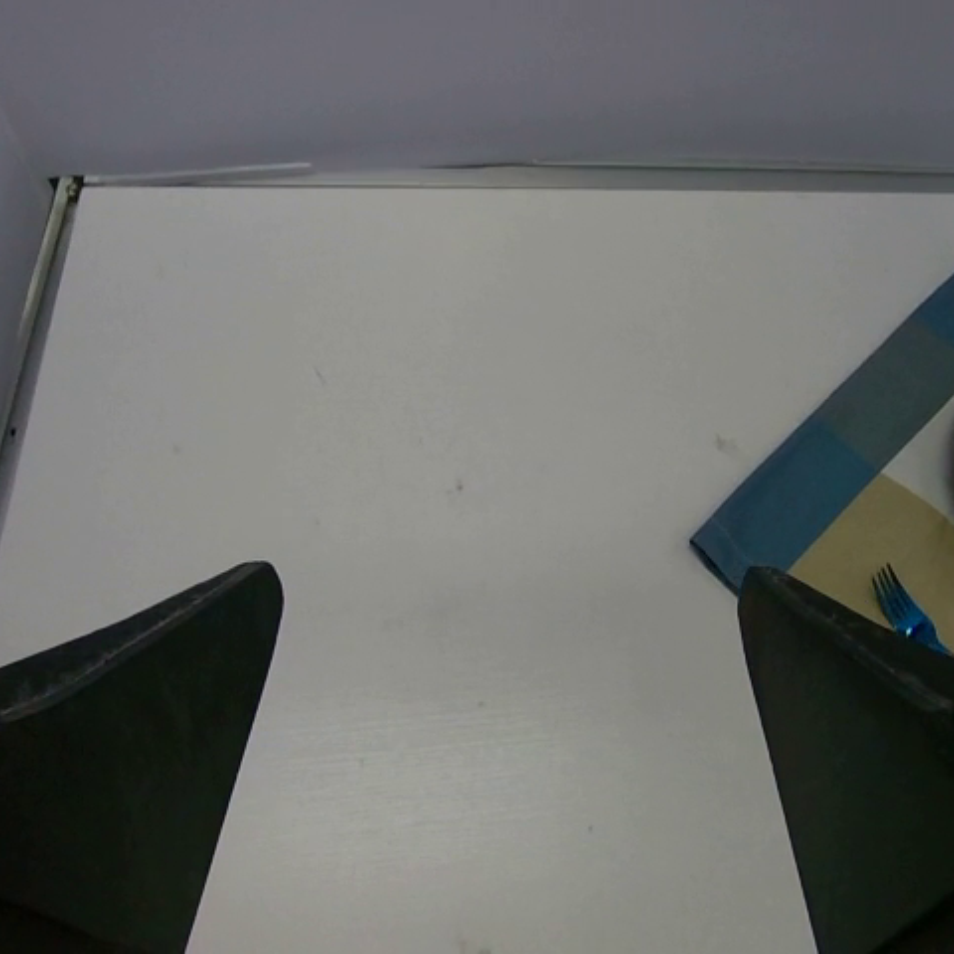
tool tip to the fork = 17.3 inches
